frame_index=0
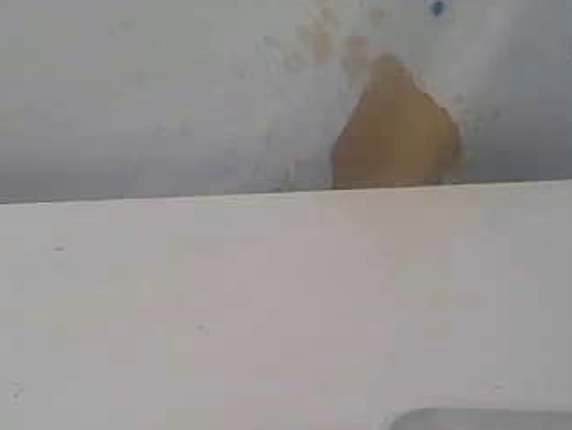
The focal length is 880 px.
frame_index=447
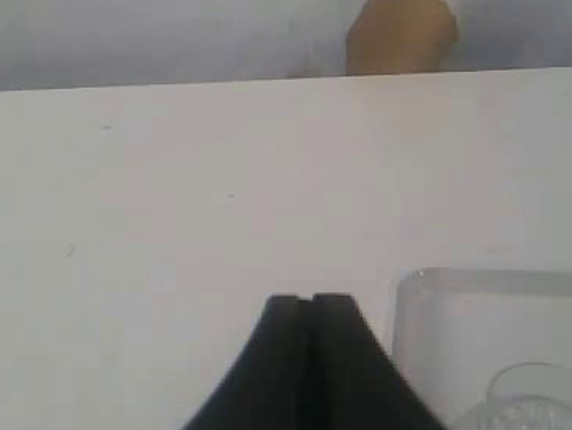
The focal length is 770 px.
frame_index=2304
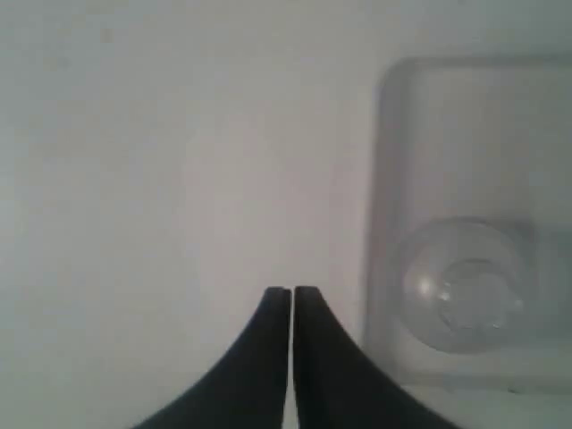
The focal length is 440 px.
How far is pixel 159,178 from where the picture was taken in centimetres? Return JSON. {"estimate_cm": 35.3}
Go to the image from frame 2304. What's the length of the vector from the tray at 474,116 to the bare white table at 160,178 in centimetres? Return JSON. {"estimate_cm": 24.1}
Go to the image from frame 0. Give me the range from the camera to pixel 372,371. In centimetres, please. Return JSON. {"estimate_cm": 46.6}
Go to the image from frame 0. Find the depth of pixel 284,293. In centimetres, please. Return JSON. {"estimate_cm": 54.2}
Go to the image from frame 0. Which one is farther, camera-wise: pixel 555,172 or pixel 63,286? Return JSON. {"estimate": "pixel 555,172"}
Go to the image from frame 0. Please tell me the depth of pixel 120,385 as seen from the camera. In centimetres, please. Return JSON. {"estimate_cm": 47.1}
